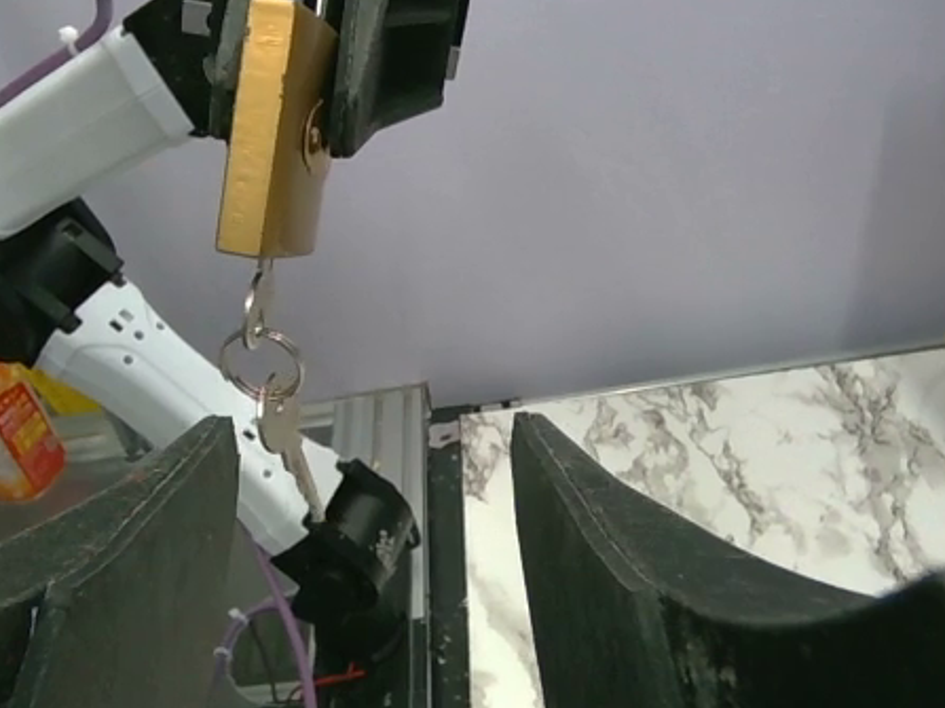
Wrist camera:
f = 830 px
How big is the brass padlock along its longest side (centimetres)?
4.4
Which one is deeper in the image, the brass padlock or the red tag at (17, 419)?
red tag
